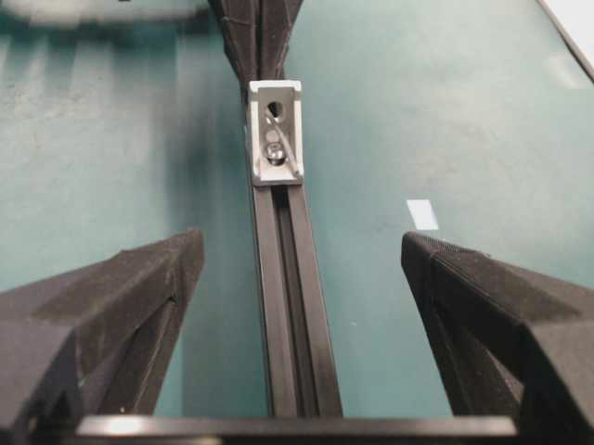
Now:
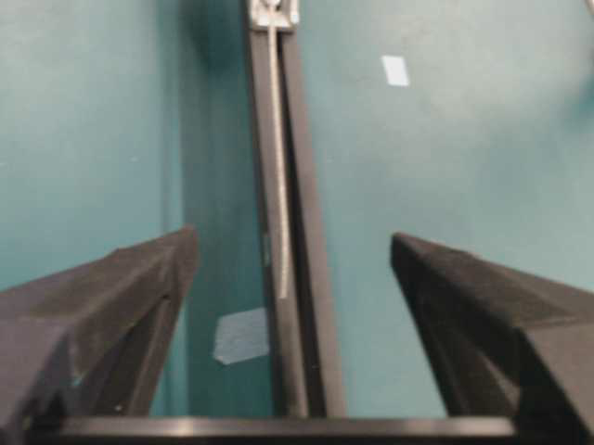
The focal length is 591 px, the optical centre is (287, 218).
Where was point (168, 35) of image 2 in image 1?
[175, 197]
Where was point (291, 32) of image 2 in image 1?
[299, 185]
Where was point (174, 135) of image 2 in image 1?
hidden
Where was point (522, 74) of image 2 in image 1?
[568, 207]
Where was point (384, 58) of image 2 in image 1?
[409, 203]
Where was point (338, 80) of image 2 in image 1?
[359, 229]
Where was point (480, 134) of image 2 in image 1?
hidden
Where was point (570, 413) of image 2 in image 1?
on the gripper
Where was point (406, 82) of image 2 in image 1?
[435, 226]
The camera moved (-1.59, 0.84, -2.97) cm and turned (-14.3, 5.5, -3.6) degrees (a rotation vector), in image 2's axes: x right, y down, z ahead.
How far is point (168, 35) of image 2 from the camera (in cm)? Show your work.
Match in image 1: (175, 197)
Lens distortion: small
Corrected for the turn = (175, 197) rotated by (14.3, -5.5, 3.6) degrees = (115, 33)
Disparity in x = 115 - 168 = -53 px
Pixels from centre = 115 - 287 = -172 px
Depth = (focal length * move right - pixels from centre * move ahead) / disparity = (591 * (-1.59) - (-172) * (-2.97)) / (-53) = (-939.69 - 510.84) / (-53) = -1450.53 / (-53) = 27.4 cm
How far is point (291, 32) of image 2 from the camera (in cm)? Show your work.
Match in image 1: (299, 185)
Lens distortion: small
Corrected for the turn = (299, 185) rotated by (14.3, -5.5, 3.6) degrees = (248, 30)
Disparity in x = 248 - 291 = -43 px
Pixels from centre = 248 - 287 = -39 px
Depth = (focal length * move right - pixels from centre * move ahead) / disparity = (591 * (-1.59) - (-39) * (-2.97)) / (-43) = (-939.69 - 115.83) / (-43) = -1055.52 / (-43) = 24.5 cm
